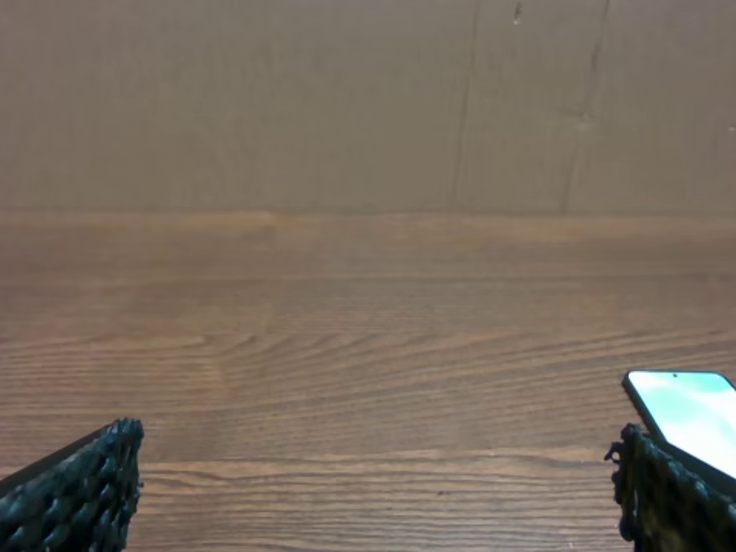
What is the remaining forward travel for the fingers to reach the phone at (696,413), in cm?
18.6
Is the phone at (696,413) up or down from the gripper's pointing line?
down
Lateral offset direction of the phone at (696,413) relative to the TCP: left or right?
right
